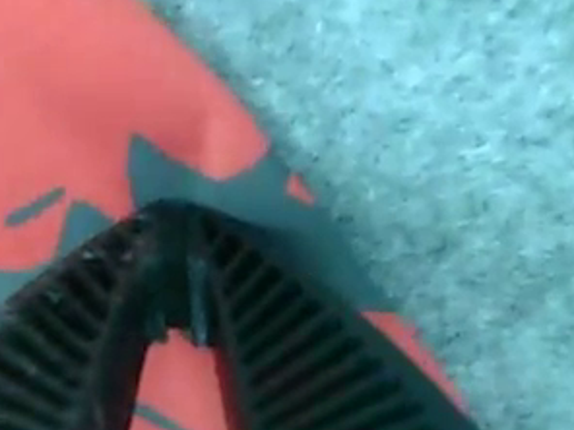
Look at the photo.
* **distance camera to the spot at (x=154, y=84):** 11.3 cm
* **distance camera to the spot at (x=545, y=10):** 11.0 cm
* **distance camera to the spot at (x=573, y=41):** 11.2 cm
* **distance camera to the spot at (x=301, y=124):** 11.7 cm
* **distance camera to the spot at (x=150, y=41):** 11.0 cm
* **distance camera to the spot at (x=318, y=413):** 9.5 cm
